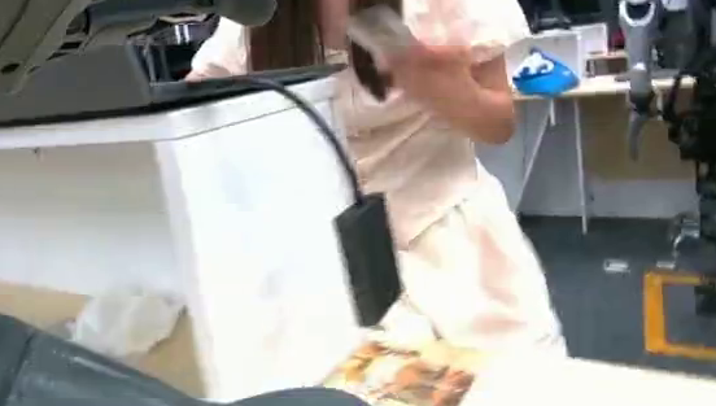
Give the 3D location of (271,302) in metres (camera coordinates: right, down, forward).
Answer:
(-0.061, 0.070, 0.396)

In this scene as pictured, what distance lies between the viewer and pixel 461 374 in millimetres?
467

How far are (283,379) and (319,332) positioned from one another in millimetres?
51

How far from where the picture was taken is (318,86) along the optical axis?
434mm

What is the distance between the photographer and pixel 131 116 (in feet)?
1.088

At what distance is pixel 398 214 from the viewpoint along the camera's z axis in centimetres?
73.1

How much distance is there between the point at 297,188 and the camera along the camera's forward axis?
16.33 inches

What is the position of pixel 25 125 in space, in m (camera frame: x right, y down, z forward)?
(-0.239, -0.056, 0.394)

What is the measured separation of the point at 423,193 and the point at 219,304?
430 mm

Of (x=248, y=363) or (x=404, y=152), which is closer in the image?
(x=248, y=363)

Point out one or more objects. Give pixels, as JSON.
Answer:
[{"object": "card", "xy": [375, 34]}]

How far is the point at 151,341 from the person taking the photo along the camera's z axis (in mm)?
561

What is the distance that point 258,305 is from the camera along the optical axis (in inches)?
15.16

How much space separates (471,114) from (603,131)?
2.143m

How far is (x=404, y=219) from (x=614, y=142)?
2179 mm

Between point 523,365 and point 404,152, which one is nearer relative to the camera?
point 523,365

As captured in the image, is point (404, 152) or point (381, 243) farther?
point (404, 152)

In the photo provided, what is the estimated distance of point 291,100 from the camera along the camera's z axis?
0.393m
